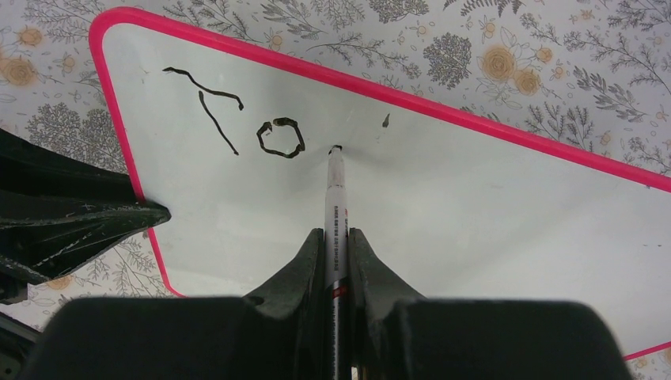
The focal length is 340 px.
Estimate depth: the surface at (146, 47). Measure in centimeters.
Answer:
Around 15.5 cm.
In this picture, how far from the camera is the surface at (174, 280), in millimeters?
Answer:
Around 332 mm.
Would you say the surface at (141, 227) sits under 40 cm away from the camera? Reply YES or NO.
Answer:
YES
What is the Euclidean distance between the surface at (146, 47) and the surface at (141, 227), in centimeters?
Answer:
I'd say 13.5 cm.
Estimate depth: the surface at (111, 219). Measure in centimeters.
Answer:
It's roughly 22.0 cm from the lens.
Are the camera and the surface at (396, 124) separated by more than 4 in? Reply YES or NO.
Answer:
YES
